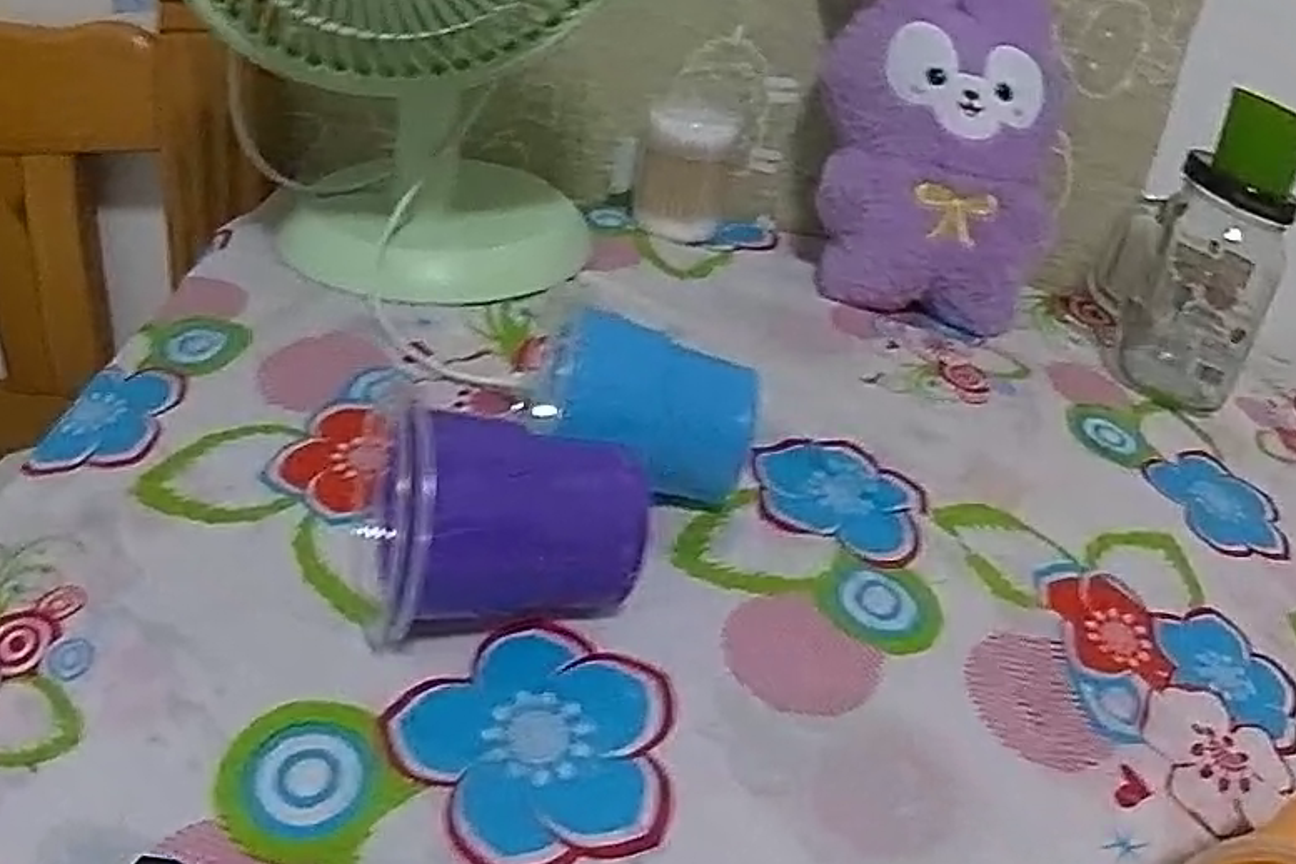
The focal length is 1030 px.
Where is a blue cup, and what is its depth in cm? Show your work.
Pixel: (659, 404)
Opposite edges: (550, 370), (750, 455)
Size in pixels = sqrt((750 - 550)^2 + (455 - 370)^2) = 217 px
Actual size ≈ 7.8 cm
Depth = focal length * actual size / size in pixels = 1030 * 7.8 / 217 = 37.0 cm
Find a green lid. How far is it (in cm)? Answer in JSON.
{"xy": [1266, 142], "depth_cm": 43.8}
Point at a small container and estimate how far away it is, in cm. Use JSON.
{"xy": [693, 170], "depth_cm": 56.5}
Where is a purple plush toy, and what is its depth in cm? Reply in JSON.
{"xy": [943, 145], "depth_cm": 49.7}
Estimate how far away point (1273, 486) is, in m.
0.489
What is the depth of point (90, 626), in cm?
29.8
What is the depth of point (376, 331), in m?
0.460
